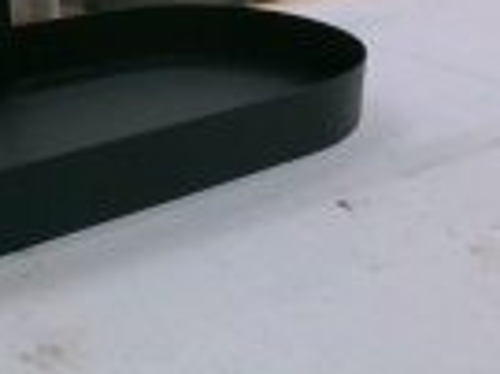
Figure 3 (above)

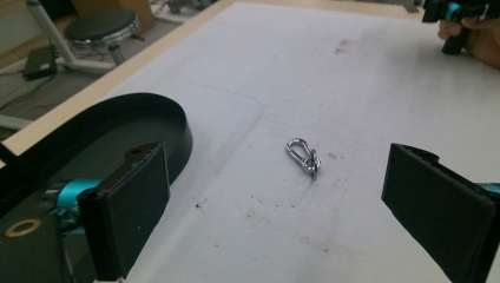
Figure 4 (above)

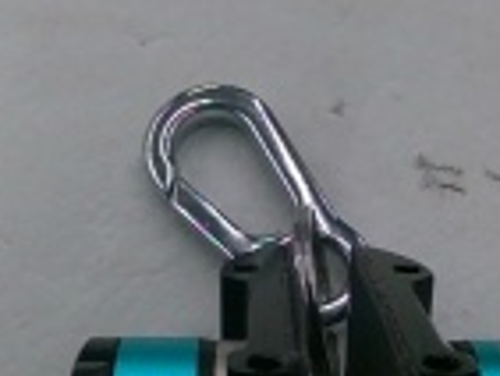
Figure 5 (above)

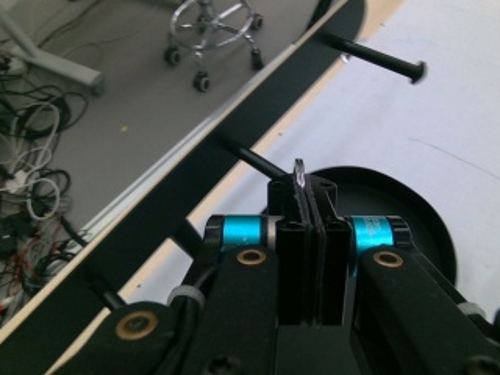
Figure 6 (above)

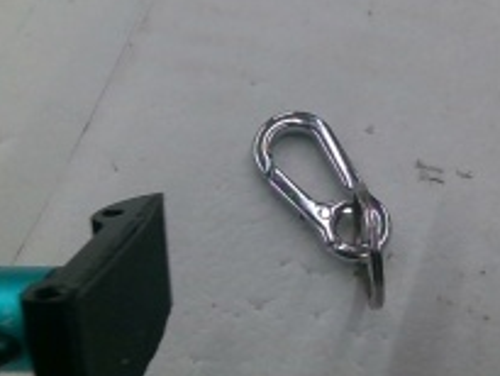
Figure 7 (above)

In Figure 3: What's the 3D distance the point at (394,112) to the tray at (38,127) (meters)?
0.17 m
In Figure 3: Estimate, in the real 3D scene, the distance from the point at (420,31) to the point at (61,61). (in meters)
0.24 m
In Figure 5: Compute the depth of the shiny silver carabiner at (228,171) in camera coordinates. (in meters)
0.13 m
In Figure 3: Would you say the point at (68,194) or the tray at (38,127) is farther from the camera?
The tray at (38,127)
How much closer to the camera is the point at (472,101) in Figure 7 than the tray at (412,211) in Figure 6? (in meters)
0.13 m
